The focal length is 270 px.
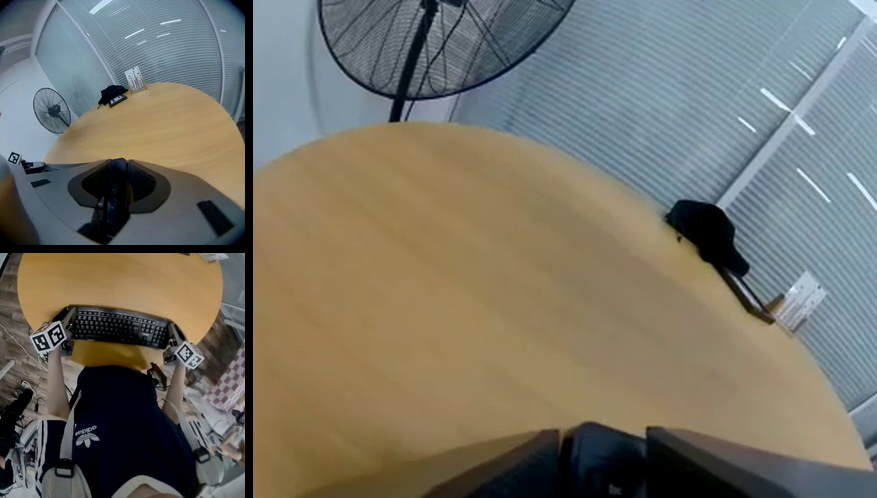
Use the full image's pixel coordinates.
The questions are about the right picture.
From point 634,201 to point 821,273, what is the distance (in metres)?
0.686

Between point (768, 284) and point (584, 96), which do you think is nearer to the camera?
point (768, 284)

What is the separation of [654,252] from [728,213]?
1.742 feet

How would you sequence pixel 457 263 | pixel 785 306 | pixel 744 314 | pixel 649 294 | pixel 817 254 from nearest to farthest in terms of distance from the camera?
pixel 457 263
pixel 649 294
pixel 744 314
pixel 785 306
pixel 817 254

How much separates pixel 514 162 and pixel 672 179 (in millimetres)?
580

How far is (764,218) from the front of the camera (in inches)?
27.47

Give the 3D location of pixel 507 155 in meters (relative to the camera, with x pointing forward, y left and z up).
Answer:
(0.404, 0.086, 0.141)

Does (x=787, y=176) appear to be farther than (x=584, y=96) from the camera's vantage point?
No

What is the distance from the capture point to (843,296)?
60.8 centimetres

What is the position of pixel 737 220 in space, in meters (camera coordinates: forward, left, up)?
(0.738, -0.528, 0.107)

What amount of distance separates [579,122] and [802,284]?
2.633ft

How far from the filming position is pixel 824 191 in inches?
23.47

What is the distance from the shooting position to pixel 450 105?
1.066 metres

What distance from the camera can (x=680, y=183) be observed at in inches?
31.12

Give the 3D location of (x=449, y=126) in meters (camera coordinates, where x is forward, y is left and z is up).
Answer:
(0.386, 0.172, 0.184)

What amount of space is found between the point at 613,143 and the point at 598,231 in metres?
0.619

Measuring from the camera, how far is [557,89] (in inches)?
34.74

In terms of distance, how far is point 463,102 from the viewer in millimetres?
1047

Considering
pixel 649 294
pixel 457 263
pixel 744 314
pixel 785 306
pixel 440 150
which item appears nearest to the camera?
pixel 457 263

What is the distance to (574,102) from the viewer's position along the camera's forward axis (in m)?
0.870

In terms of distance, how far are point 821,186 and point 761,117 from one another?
0.274 metres

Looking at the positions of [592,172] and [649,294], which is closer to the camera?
[649,294]

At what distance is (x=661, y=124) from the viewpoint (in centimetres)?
77.5
